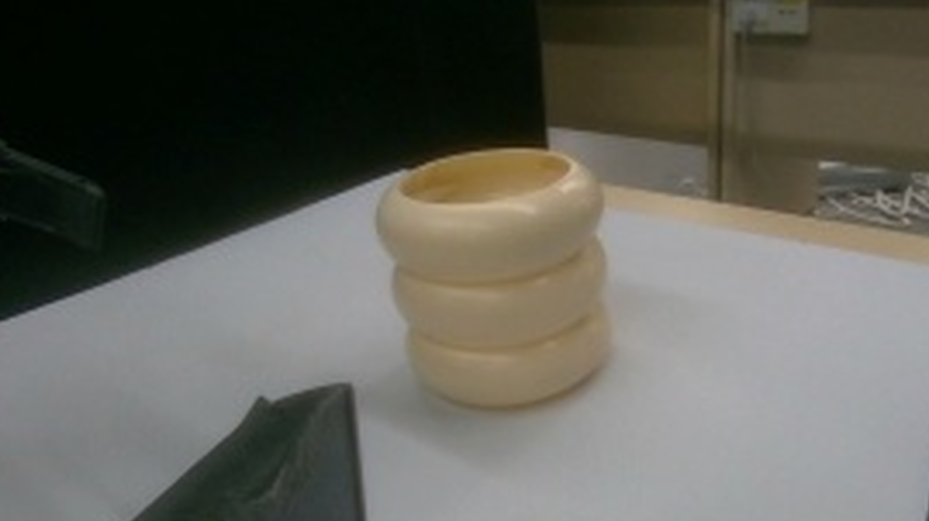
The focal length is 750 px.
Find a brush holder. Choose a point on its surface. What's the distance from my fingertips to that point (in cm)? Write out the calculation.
Where the fingertips would meet: at (634, 416), depth ≈ 11.2 cm
Brush holder: at (492, 212), depth ≈ 30.4 cm
Ahead = object depth − fingertip depth = 30.4 − 11.2 = 19.2 cm
Right of the fingertips ≈ -4.2 cm
Down from the fingertips ≈ -7.1 cm
Total distance = √(ahead² + right² + down²) = √(19.2² + (-4.2)² + (-7.1)²) = 20.9 cm
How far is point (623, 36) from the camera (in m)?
1.71
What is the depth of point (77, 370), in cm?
41.7
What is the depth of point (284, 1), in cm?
72.3
